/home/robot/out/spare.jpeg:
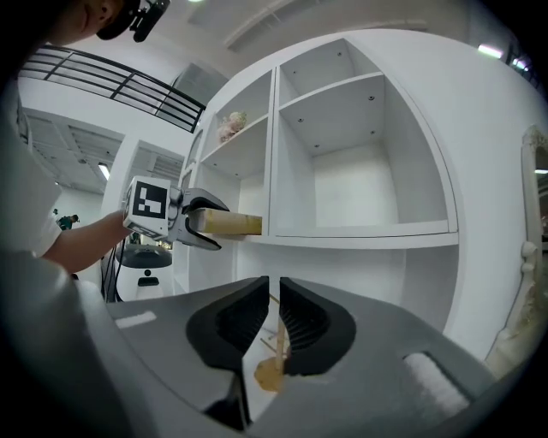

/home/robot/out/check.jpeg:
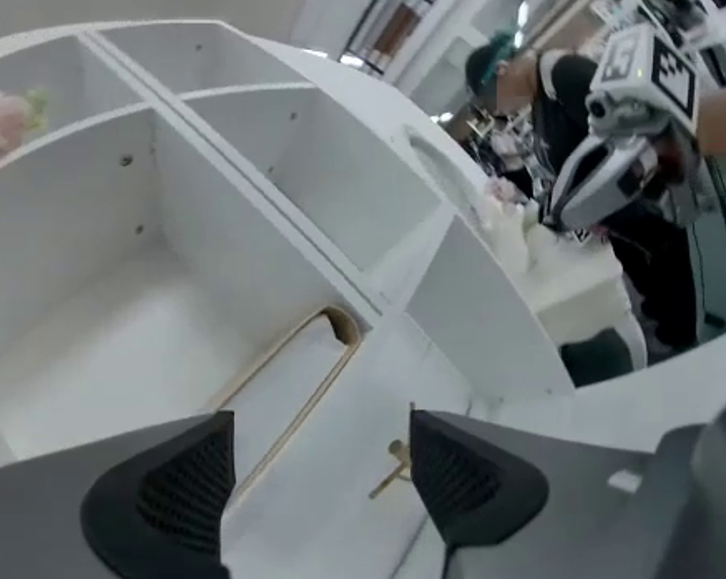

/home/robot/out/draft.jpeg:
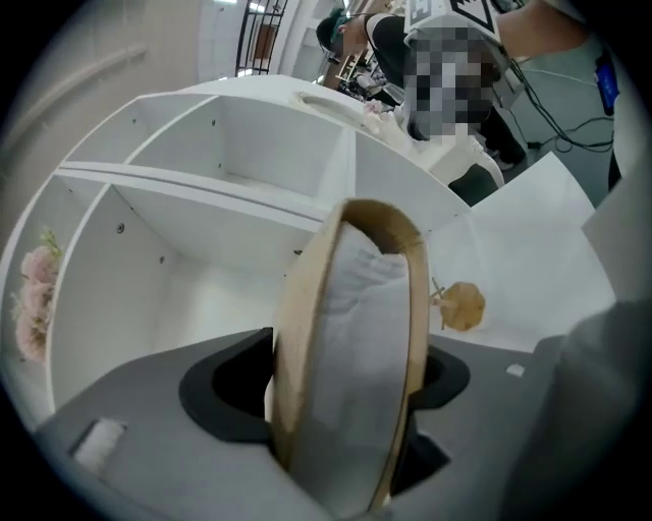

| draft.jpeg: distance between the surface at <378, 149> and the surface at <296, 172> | 0.220m |
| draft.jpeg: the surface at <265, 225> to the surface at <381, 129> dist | 1.081m |
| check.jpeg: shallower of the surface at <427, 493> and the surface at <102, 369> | The surface at <427, 493> |
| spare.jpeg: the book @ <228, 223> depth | 0.217m |
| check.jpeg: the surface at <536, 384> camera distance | 0.526m |
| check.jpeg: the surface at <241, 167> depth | 0.193m |
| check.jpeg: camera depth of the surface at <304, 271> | 0.206m |
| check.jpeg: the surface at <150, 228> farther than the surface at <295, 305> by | 0.043m |
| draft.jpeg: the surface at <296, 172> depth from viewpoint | 0.384m |
